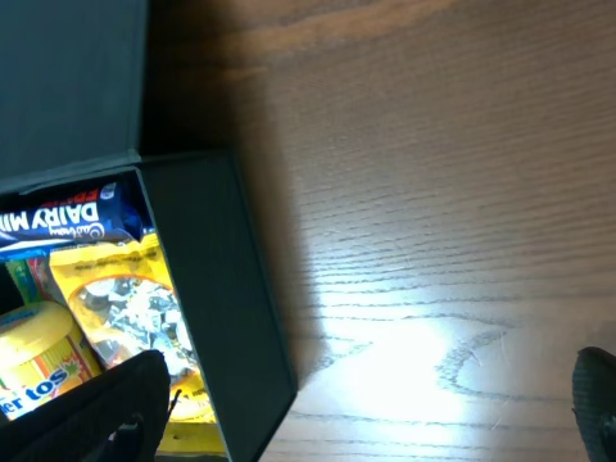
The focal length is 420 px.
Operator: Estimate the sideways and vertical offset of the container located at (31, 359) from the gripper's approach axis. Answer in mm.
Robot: Left by 218 millimeters, down by 117 millimeters.
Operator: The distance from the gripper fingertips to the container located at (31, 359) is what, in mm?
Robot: 281 millimeters.
